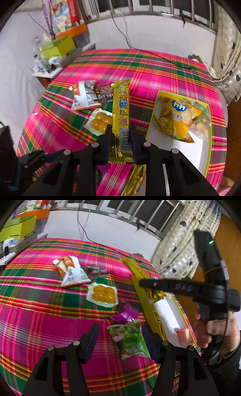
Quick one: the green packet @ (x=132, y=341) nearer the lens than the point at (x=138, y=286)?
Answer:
Yes
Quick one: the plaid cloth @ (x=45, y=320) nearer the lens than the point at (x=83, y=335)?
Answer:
No
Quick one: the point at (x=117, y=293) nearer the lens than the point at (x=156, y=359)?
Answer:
No
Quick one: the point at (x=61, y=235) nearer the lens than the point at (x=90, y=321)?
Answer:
No
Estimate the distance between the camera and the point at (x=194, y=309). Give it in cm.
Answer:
76.1
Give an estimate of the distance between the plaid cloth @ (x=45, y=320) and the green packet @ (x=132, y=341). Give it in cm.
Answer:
15.6
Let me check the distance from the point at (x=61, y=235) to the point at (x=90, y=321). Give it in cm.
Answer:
77.4
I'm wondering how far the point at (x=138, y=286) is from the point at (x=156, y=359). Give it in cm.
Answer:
23.6
